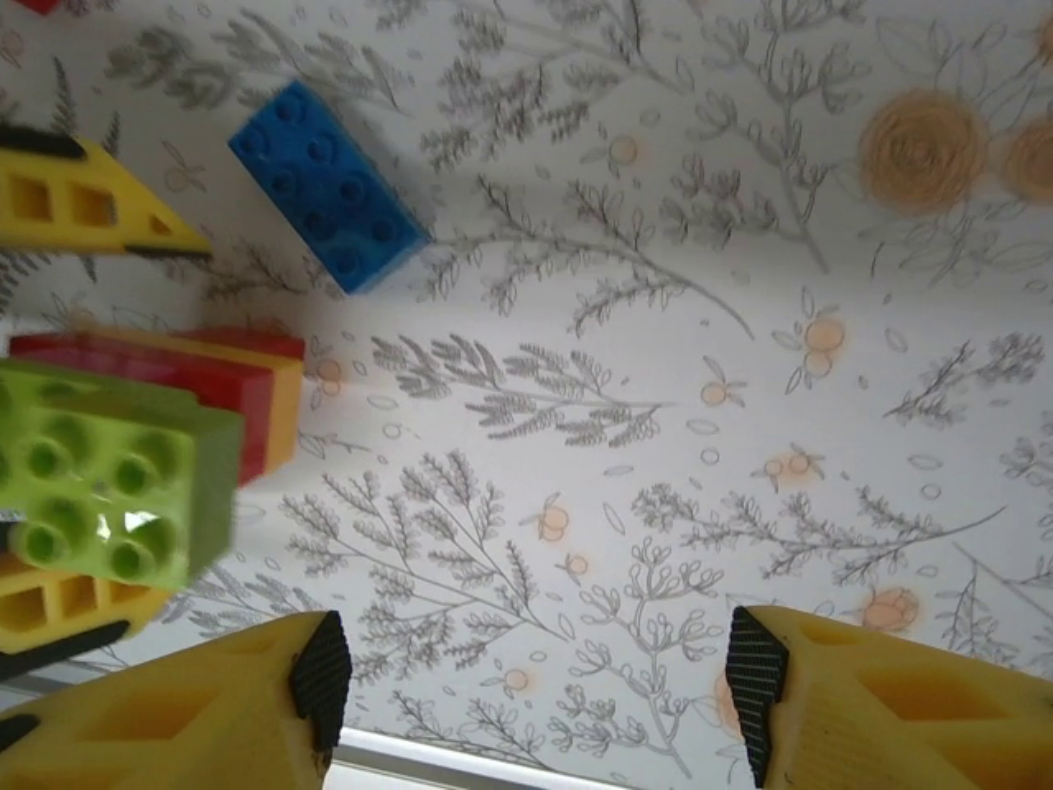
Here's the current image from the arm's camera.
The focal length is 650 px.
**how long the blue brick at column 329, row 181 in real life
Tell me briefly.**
Maybe 2.6 inches.

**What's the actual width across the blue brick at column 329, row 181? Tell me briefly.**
1.3 inches

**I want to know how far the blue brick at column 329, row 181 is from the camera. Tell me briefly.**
Roughly 8.2 inches from the viewpoint.

